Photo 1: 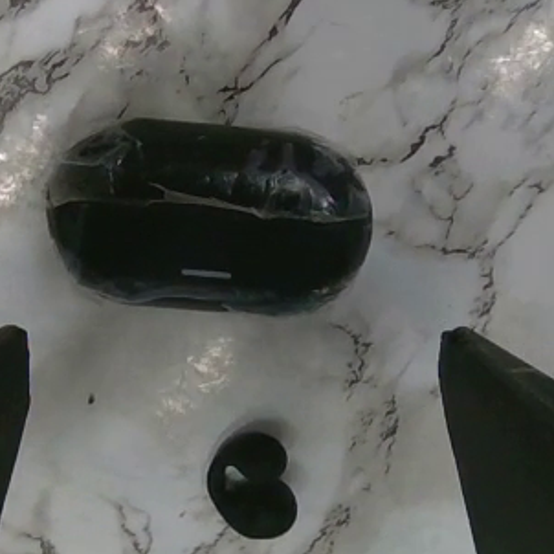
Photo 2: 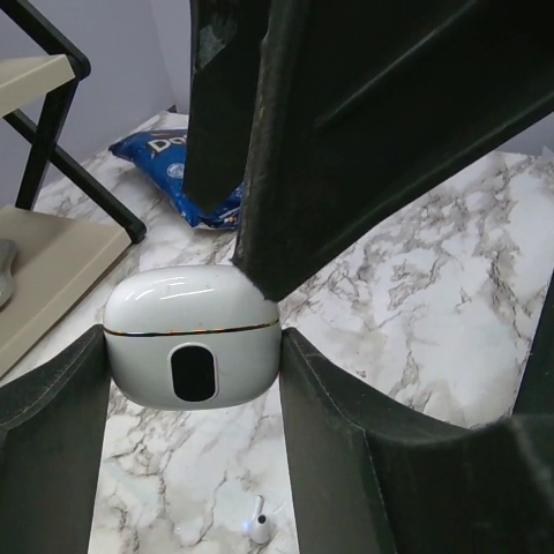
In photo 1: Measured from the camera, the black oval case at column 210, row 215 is one hundred thirty-nine millimetres away.
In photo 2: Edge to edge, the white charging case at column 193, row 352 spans fifty-one millimetres.
